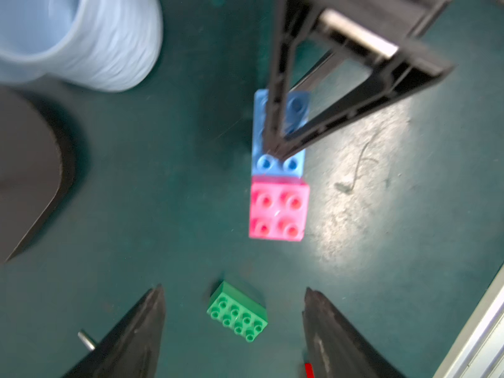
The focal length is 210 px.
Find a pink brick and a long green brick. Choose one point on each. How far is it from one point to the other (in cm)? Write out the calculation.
Pink brick: pixel (279, 194), depth ≈ 12.1 cm
Long green brick: pixel (235, 310), depth ≈ 23.5 cm
Gap across the image ≈ 12.8 cm
Depth gap = 23.5 - 12.1 = 11.4 cm
Straight-line distance = sqrt(gap across the image^2 + depth gap^2) = sqrt(12.8^2 + 11.4^2) = 17.1 cm
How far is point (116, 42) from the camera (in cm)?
14.1
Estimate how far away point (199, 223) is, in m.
0.23
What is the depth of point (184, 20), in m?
0.18
